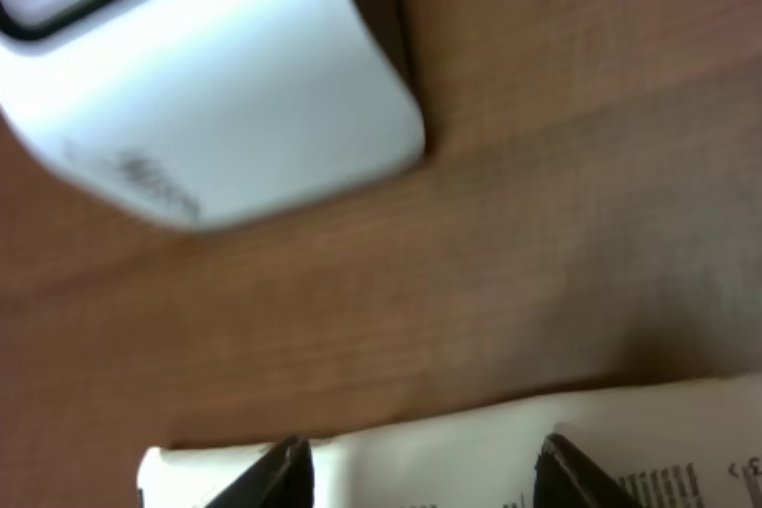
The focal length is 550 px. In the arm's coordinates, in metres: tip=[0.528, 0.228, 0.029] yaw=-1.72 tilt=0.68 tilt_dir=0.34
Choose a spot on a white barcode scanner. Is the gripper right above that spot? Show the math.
White barcode scanner: at (201, 81)
Going straight down, the gripper lands at: (471, 440)
Gap right in the picture: about -0.050 m
Gap up in the picture: about 0.077 m
Picture right, in the arm's axes = (cos(yaw), sin(yaw)) = (cos(-1.72), sin(-1.72)) = (-0.149, -0.989)
Picture up, in the arm's axes = (-sin(yaw), cos(yaw)) = (0.989, -0.149)
Move = gap right * picture right + gap up * picture up = -0.050 * (-0.149, -0.989) + 0.077 * (0.989, -0.149) = (0.084, 0.038) m
New position = tip + move = (0.528, 0.228) + (0.084, 0.038) = (0.612, 0.266) m
Length of the move = sqrt(0.084^2 + 0.038^2) = 0.092 m
Lined up (within 0.02 m)? 0.092 >= 0.02, so no
